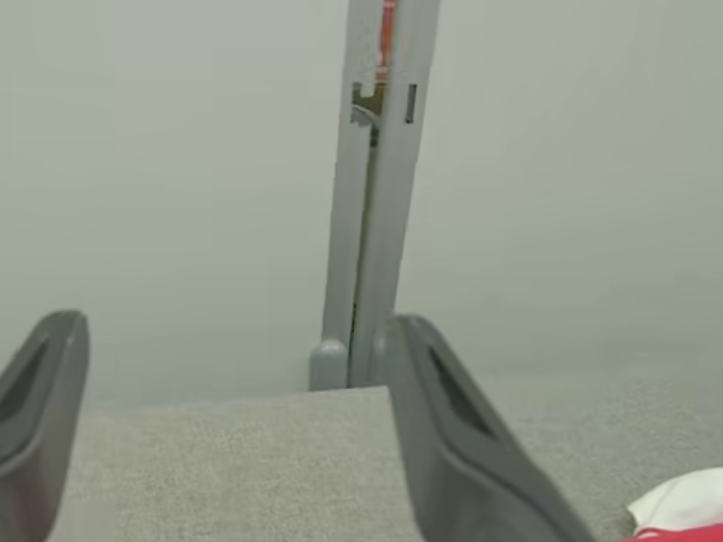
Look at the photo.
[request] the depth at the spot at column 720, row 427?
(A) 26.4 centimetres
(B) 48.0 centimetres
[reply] (B)
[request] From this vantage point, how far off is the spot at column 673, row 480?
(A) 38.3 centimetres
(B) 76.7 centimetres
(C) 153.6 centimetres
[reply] (A)
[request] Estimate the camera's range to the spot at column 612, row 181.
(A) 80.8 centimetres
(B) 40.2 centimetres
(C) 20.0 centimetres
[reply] (A)
